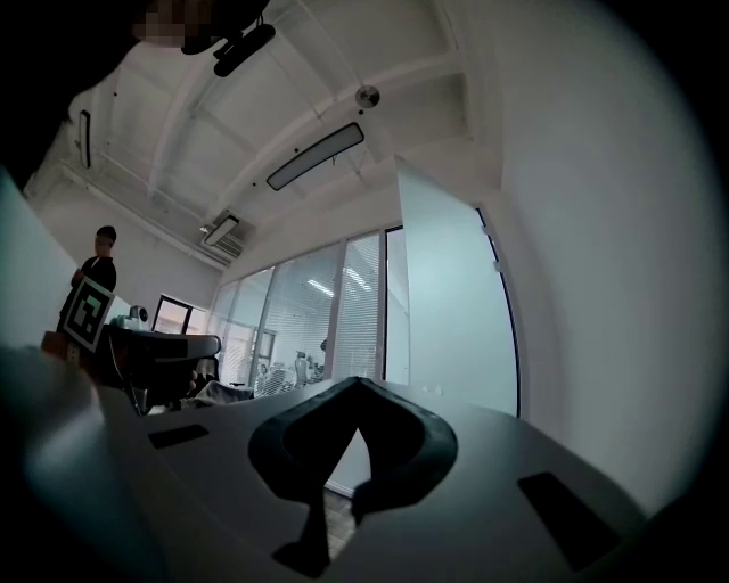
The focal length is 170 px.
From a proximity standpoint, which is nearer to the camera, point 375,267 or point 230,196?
point 375,267

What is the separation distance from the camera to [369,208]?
5.937 ft

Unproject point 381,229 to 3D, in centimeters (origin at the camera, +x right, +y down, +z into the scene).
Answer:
(17.3, -60.9, 161.6)

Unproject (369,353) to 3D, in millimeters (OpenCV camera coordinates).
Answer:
(48, 463, 1244)

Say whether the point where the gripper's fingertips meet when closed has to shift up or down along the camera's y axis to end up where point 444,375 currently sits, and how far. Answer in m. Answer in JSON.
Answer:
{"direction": "down", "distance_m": 0.222}

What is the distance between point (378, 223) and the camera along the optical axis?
1.655 meters

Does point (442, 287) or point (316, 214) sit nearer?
point (442, 287)

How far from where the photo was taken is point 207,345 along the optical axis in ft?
0.532

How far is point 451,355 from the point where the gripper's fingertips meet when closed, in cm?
56.7

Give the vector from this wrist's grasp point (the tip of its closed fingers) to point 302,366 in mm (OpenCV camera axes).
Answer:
(-559, 640, 1377)

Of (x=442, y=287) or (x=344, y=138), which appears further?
(x=344, y=138)

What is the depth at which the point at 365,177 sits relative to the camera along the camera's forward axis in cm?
212.5

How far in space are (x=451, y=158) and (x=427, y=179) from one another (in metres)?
1.123

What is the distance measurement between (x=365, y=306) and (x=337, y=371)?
22.59 inches

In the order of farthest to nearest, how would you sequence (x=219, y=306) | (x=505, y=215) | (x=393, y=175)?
(x=219, y=306) → (x=393, y=175) → (x=505, y=215)

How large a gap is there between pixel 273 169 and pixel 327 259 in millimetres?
1885

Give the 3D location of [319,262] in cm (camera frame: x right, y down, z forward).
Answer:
(-48.9, -32.9, 187.7)

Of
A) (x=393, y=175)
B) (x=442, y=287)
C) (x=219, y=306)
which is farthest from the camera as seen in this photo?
(x=219, y=306)

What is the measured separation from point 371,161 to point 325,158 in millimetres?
1113

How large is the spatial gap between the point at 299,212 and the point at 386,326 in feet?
7.884

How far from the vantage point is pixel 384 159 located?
6.897 feet

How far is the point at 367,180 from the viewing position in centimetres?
206.6

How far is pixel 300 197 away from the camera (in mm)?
2691

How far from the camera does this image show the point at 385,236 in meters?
1.580

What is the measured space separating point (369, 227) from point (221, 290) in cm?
362.3

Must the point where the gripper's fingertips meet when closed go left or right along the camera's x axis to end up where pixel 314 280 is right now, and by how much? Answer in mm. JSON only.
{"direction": "left", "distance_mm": 510}

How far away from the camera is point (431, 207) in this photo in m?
0.825
